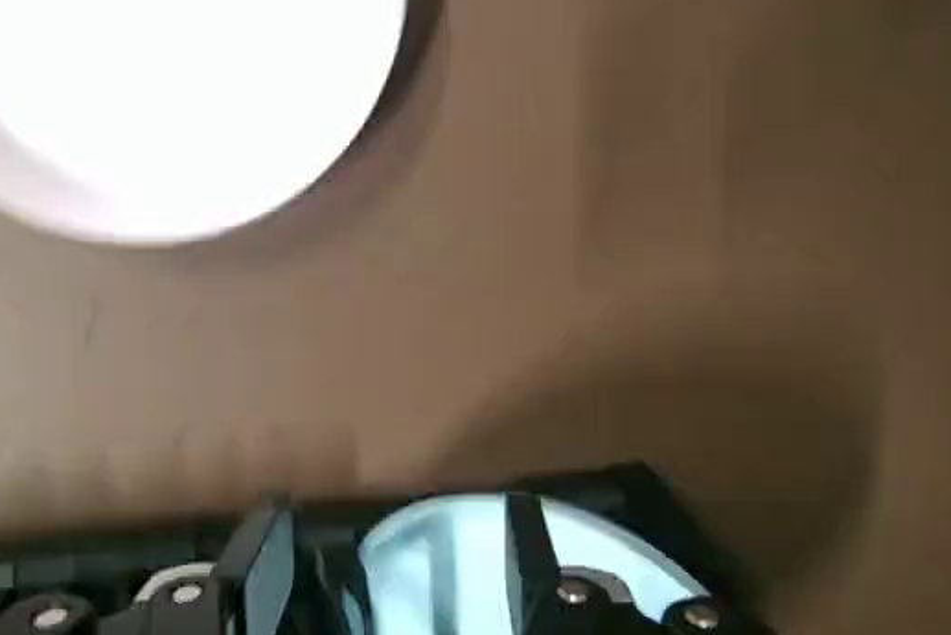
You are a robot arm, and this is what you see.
the light blue plate at <482, 556> from fingertips, gripper axes ... 2.5 centimetres to the right, then 7.3 centimetres down, then 12.2 centimetres forward
